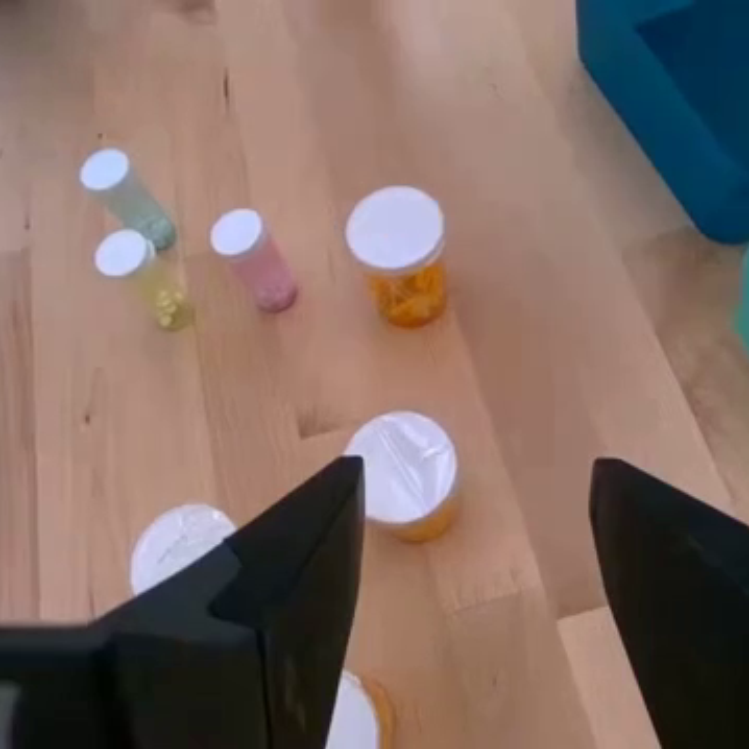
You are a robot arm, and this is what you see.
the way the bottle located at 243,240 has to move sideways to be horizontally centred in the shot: right.
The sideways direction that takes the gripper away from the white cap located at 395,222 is right.
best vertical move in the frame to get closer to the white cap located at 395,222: up
